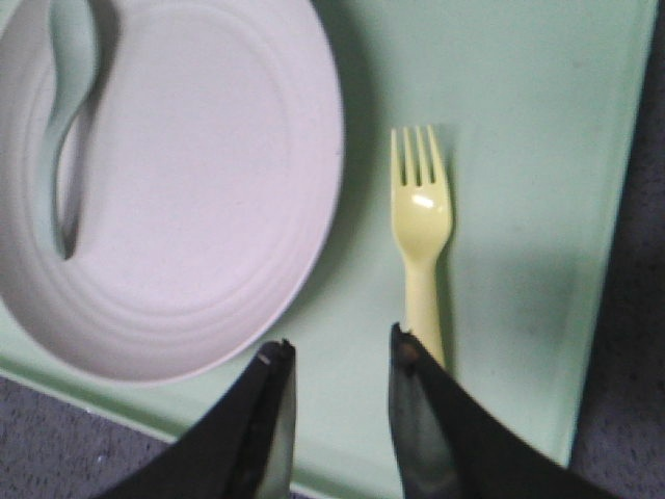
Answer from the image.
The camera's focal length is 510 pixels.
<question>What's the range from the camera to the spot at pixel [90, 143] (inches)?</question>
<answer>11.4</answer>
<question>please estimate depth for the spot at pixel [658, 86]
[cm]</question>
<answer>18.7</answer>
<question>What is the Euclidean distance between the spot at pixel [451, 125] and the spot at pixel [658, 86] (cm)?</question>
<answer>7.4</answer>
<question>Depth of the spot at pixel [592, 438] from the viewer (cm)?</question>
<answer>19.3</answer>
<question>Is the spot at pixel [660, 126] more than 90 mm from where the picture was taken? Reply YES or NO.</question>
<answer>YES</answer>
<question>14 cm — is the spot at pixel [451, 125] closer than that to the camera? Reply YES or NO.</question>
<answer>NO</answer>
